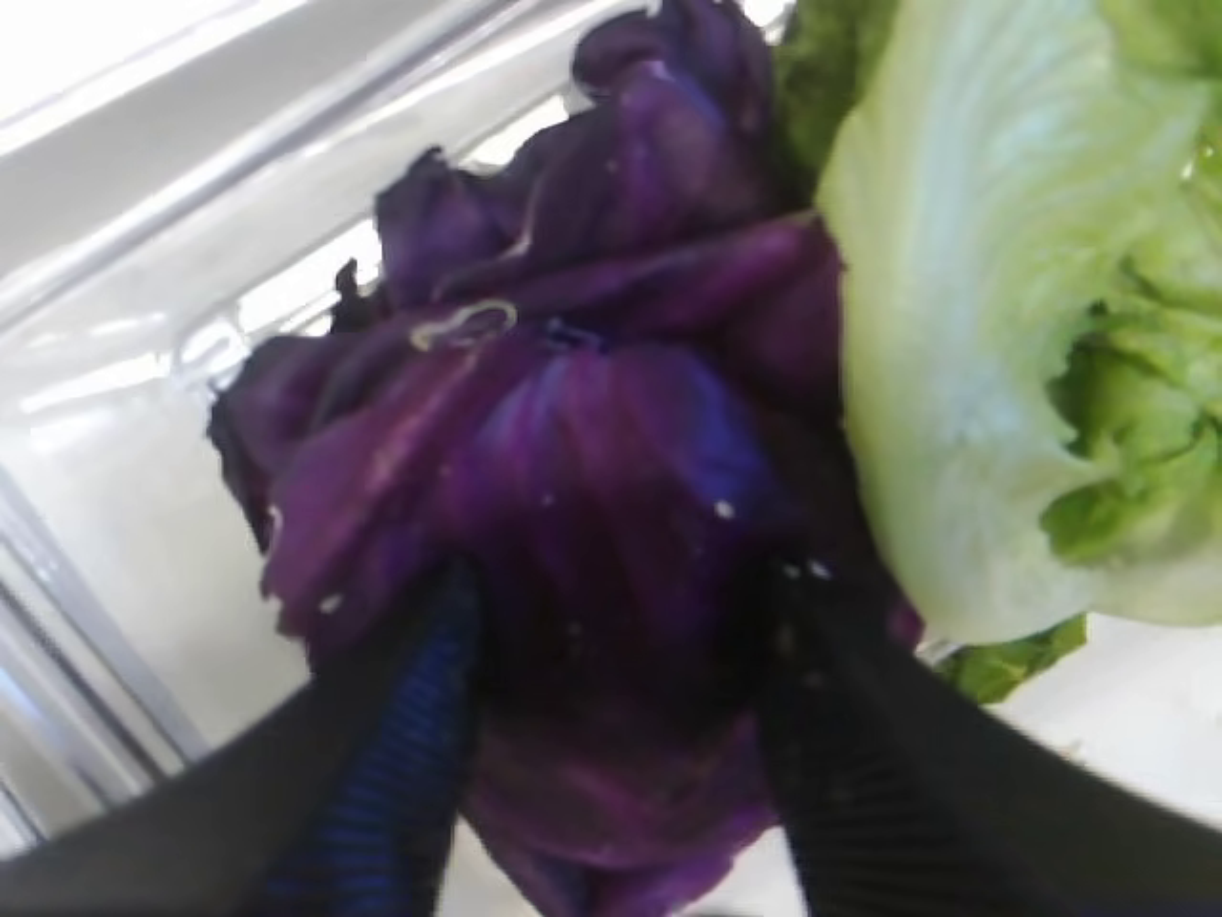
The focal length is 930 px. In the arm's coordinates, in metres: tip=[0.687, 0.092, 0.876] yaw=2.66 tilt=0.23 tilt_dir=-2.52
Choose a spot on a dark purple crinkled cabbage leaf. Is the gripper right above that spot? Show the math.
Dark purple crinkled cabbage leaf: pixel (575, 497)
Spot straight below the gripper: (621, 631)
Gap right in the picture ≈ -0.007 m
Gap up in the picture ≈ 0.021 m
Picture right, in the arm's axes = (cos(yaw), sin(yaw)) = (cos(2.66), sin(2.66)) = (-0.886, 0.463)
Picture up, in the arm's axes = (-sin(yaw), cos(yaw)) = (-0.463, -0.886)
Move = gap right · picture right + gap up · picture up = -0.007 · (-0.886, 0.463) + 0.021 · (-0.463, -0.886) = (-0.004, -0.022) m
Target = tip + move = (0.687, 0.092) + (-0.004, -0.022) = (0.683, 0.070) m
Distance to move = √((-0.004)² + (-0.022)²) = 0.022 m
Lined up (within 0.02 m)? 0.022 ≥ 0.02, so no
